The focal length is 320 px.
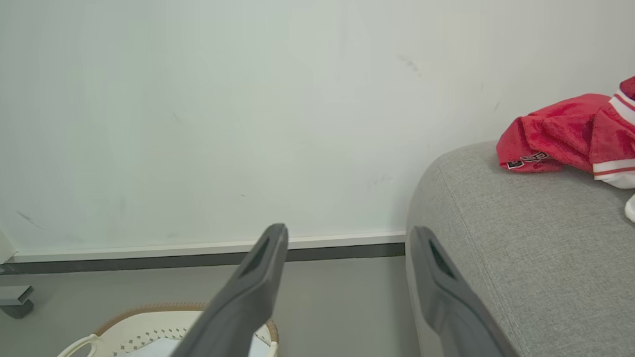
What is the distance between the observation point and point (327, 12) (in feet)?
1.704

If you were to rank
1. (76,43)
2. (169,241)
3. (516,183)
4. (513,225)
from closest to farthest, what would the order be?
(513,225)
(516,183)
(76,43)
(169,241)

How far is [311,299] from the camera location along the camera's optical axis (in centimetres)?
67.1

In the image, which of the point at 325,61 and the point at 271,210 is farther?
the point at 271,210

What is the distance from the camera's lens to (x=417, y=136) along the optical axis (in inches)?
23.48

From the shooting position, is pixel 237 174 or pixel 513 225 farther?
pixel 237 174

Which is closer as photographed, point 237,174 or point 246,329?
point 246,329

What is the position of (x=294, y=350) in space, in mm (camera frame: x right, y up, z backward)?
(-47, -328, -569)

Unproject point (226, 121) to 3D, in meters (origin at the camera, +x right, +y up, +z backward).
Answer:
(-0.171, 0.106, -0.627)

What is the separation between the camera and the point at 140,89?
2.017ft

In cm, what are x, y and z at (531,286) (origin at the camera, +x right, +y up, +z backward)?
(16.7, -8.3, -21.9)

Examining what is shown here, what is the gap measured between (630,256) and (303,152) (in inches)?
20.62

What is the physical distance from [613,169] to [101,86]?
778 mm

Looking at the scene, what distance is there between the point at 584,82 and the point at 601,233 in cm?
42.5

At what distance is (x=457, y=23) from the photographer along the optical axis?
50.0 centimetres

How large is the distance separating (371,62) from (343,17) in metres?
0.082

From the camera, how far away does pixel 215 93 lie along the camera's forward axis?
60.3cm

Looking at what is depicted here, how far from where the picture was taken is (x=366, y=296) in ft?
2.148

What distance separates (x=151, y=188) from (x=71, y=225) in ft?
0.876

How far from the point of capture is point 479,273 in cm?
26.0

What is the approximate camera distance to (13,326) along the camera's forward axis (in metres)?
0.729

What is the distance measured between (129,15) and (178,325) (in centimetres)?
51.6

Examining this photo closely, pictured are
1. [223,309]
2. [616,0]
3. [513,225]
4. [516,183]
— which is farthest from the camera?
[616,0]
